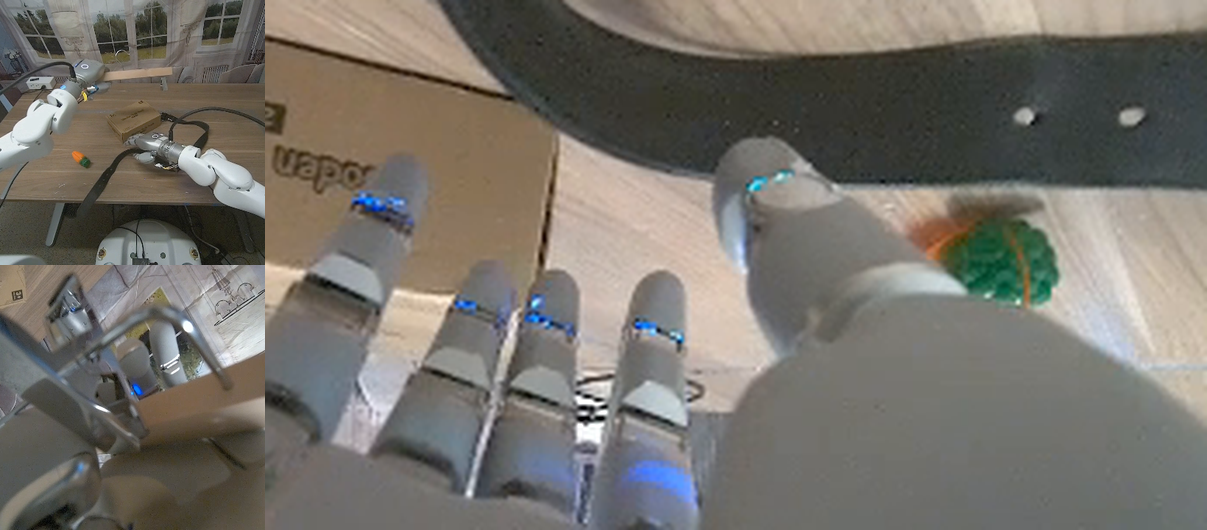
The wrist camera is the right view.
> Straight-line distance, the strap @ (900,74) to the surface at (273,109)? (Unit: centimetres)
18.3
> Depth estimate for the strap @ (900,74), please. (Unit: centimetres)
22.4
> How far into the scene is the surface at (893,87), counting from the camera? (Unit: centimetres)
22.4
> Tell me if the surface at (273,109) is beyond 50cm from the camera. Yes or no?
no
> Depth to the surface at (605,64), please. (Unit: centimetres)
19.9
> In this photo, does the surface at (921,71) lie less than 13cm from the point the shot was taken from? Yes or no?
no
